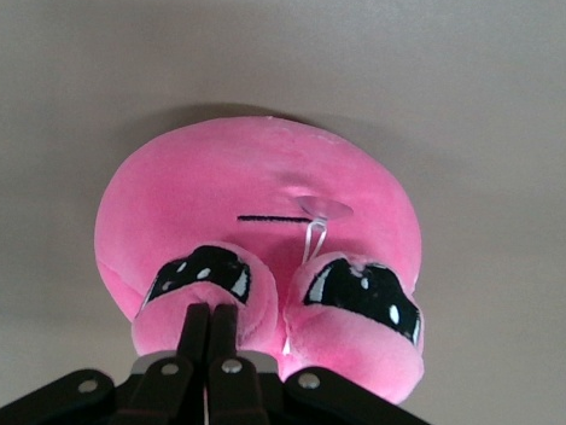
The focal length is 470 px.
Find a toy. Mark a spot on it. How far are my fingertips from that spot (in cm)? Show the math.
Where the fingertips would meet: pixel (212, 330), depth: about 16.4 cm
Toy: pixel (262, 215), depth: about 21.4 cm
Ahead = object depth - fingertip depth = 21.4 - 16.4 = 5.0 cm
Right of the fingertips: about 2.0 cm
Down from the fingertips: about -3.4 cm
Distance = sqrt(ahead^2 + right^2 + down^2) = sqrt(5.0^2 + 2.0^2 + (-3.4)^2) = 6.4 cm
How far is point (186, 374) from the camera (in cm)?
11.5
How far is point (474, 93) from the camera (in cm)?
30.7
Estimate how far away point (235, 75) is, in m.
0.31
